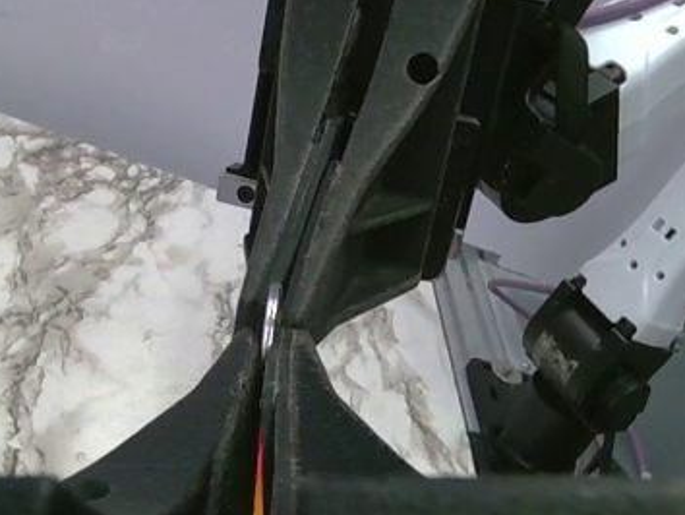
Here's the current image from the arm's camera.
For the spot at <548, 105> versus the spot at <14, 53>, closer to the camera is the spot at <548, 105>.
The spot at <556, 353> is at a depth of 53 centimeters.
The spot at <326, 498> is at a depth of 3 centimeters.
distance from the spot at <14, 53> to the spot at <548, 105> is roughly 58 centimeters
Straight-line distance, the spot at <252, 405> to the spot at <347, 140>: 10 centimeters.
The spot at <252, 405> lies at roughly 11 centimeters from the camera.
The z-distance from the camera to the spot at <484, 219> is 85 centimeters.
